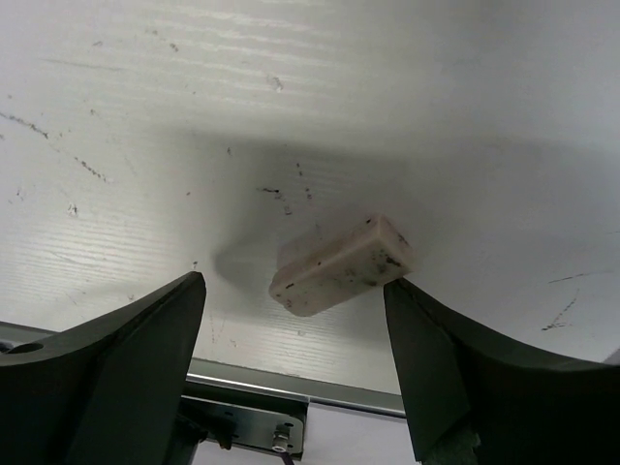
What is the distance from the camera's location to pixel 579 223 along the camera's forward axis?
0.386 ft

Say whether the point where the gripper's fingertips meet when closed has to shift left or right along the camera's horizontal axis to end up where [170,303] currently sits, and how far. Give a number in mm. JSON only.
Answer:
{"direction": "left", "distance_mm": 35}

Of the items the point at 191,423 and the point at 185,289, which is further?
the point at 191,423

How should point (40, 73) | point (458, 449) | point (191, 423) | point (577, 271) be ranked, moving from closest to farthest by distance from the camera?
point (458, 449) < point (40, 73) < point (577, 271) < point (191, 423)

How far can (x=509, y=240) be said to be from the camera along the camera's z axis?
0.13 meters

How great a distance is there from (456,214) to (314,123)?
0.178 feet

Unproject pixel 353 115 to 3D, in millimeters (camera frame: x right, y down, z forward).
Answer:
(12, -34, 105)

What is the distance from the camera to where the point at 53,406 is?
0.202 feet

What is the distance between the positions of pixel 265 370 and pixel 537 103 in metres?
0.19

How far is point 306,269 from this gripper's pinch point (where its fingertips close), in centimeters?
1.2

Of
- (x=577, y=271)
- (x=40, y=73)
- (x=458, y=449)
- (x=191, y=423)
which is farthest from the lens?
(x=191, y=423)

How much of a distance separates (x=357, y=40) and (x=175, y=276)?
0.12 m

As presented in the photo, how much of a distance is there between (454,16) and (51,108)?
0.390ft

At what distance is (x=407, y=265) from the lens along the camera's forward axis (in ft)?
0.42

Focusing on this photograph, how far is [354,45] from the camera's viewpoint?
0.303ft

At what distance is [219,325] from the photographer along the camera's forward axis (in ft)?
0.63

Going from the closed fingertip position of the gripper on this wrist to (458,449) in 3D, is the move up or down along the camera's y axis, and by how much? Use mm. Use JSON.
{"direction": "down", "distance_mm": 27}

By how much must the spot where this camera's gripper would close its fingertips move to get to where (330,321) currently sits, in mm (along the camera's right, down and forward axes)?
(16, 21, 25)

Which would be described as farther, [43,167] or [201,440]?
[201,440]

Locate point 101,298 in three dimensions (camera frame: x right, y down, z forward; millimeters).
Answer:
(-107, 31, 192)

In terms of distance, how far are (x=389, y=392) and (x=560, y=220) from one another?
0.454ft

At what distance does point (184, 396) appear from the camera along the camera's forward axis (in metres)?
0.24

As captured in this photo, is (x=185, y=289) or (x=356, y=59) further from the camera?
(x=185, y=289)

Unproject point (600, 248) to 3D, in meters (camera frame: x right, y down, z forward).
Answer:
(0.095, 0.003, 0.123)

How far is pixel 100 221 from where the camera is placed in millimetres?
151

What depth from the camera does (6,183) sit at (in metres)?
0.14

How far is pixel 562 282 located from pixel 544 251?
0.061ft
